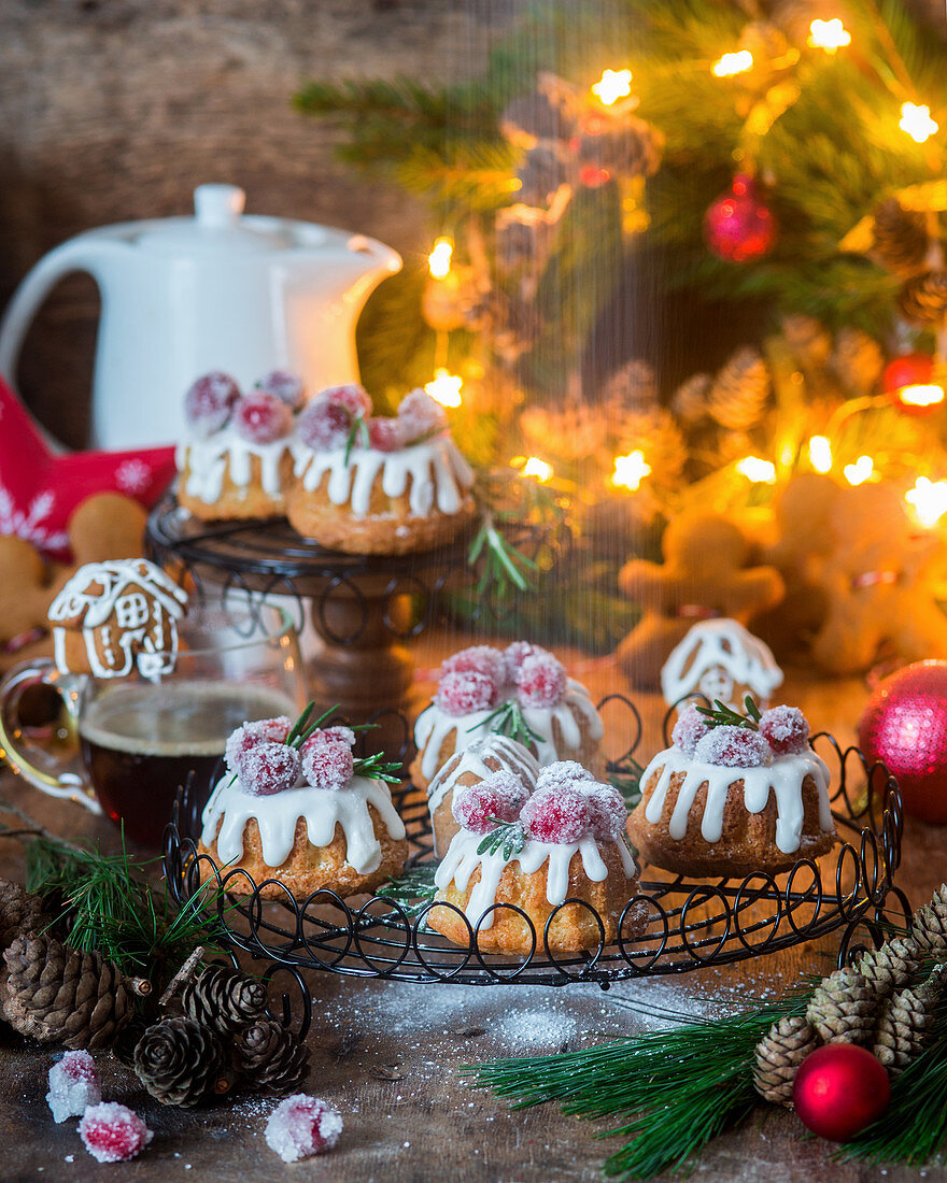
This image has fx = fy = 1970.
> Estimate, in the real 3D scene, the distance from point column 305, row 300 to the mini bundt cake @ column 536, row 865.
About 0.421 m
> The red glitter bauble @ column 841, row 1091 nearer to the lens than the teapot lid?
Yes
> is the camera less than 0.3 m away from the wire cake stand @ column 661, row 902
No
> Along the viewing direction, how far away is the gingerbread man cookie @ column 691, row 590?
About 0.888 m
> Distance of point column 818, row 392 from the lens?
About 0.979 m
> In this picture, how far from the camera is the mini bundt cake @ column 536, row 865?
About 0.599 m
